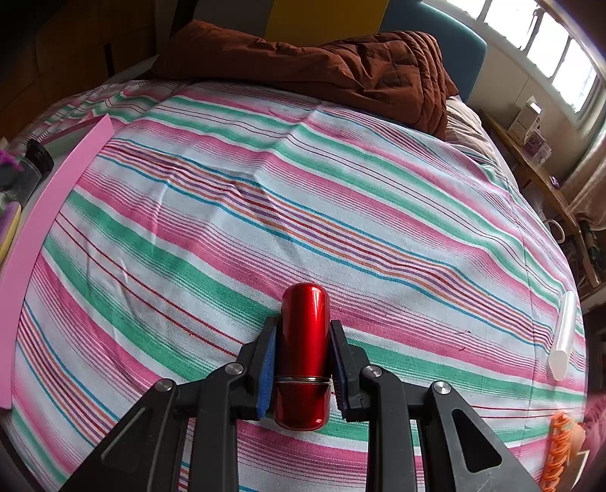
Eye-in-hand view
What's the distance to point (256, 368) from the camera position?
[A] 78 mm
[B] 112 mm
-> [A]
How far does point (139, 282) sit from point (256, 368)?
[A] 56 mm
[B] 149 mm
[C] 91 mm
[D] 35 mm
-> [C]
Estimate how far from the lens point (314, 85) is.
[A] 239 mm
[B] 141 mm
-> [A]
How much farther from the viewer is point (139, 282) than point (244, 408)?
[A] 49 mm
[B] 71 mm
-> [A]
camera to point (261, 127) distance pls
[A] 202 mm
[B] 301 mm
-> [A]
